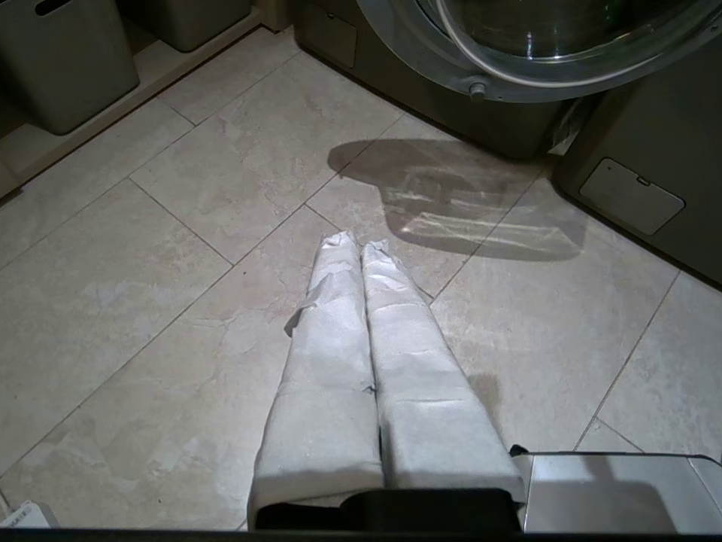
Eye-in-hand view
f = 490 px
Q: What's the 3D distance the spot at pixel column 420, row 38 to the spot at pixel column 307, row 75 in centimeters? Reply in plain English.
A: Around 60.9 centimetres, point to point.
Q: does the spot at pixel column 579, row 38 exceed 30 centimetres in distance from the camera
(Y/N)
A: Y
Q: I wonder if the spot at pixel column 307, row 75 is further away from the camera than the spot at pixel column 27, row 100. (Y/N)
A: Y
